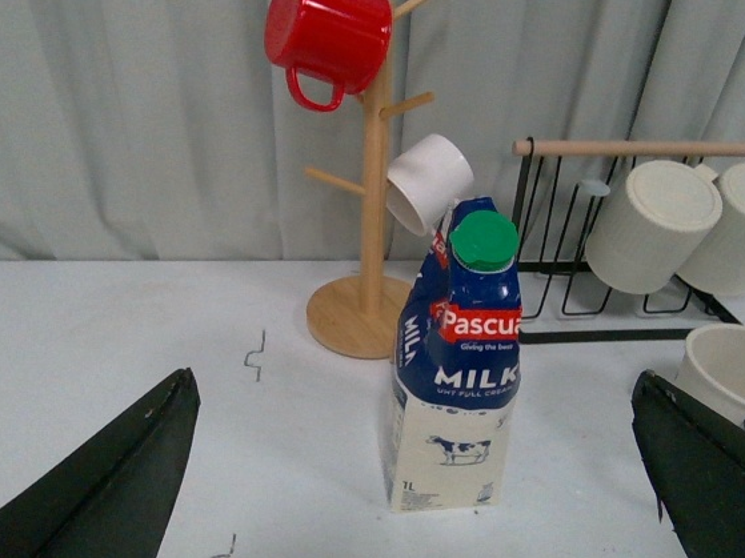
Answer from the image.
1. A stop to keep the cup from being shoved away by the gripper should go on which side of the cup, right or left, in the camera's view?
Right.
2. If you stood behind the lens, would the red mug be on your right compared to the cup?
No.
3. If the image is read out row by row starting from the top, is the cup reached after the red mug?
Yes.
